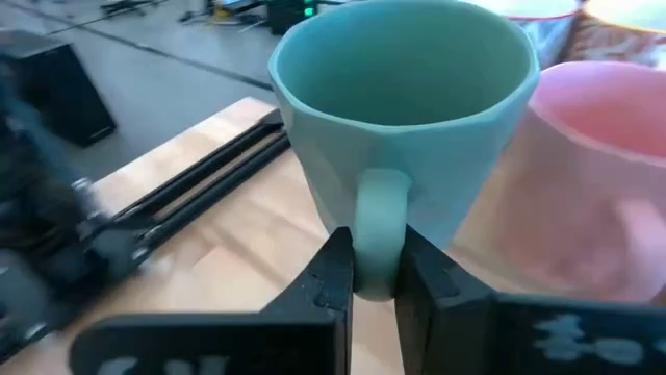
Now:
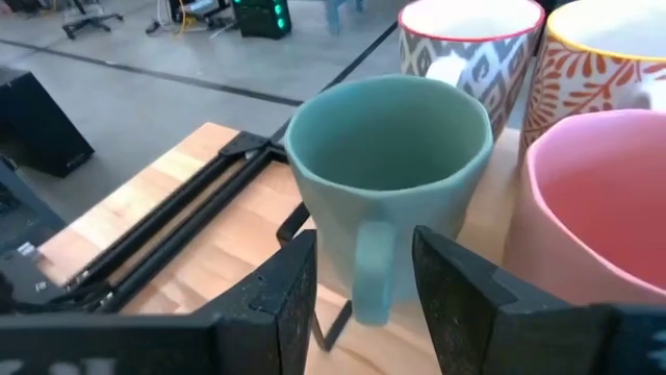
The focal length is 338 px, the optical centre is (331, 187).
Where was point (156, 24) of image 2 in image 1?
[189, 14]
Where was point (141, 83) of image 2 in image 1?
[169, 67]
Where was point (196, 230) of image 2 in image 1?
[234, 185]
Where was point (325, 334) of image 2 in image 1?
hidden
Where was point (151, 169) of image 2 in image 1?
[192, 131]
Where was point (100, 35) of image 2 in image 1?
[134, 19]
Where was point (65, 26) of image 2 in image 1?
[102, 6]
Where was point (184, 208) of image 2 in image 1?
[224, 165]
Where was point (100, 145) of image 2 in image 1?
[126, 121]
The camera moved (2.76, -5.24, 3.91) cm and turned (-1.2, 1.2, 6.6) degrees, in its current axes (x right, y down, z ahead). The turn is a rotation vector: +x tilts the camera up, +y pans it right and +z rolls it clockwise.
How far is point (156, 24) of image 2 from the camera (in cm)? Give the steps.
Same point in image 1: (189, 14)
Lens distortion: small
Without the rotation = (189, 14) rotated by (1.2, -1.2, -6.6) degrees = (159, 22)
Disparity in x = 159 - 156 = 3 px, too small to triangulate
Depth ≈ 371.9 cm
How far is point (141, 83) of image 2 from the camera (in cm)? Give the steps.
Same point in image 1: (169, 67)
Lens distortion: small
Without the rotation = (169, 67) rotated by (1.2, -1.2, -6.6) degrees = (146, 78)
Disparity in x = 146 - 141 = 5 px, too small to triangulate
Depth ≈ 277.8 cm
